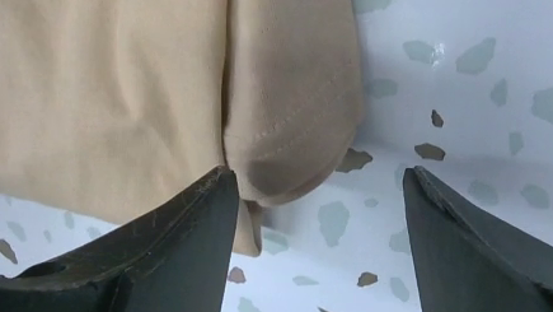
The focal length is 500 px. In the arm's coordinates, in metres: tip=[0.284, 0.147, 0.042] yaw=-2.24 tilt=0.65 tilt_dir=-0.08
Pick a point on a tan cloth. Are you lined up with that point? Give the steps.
Tan cloth: at (104, 51)
Where the gripper would land if lowered straight down: (339, 155)
Offset right in the image ≈ -0.081 m
Offset up in the image ≈ 0.030 m
Image right, in the arm's axes = (cos(yaw), sin(yaw)) = (cos(-2.24), sin(-2.24)) = (-0.620, -0.784)
Image up, in the arm's axes = (-sin(yaw), cos(yaw)) = (0.784, -0.620)
Move = offset right · image right + offset up · image up = -0.081 · (-0.620, -0.784) + 0.030 · (0.784, -0.620) = (0.074, 0.045) m
Target = tip + move = (0.284, 0.147) + (0.074, 0.045) = (0.358, 0.192) m
Distance to move = √(0.074² + 0.045²) = 0.087 m
Lined up (within 0.02 m)? 0.087 ≥ 0.02, so no
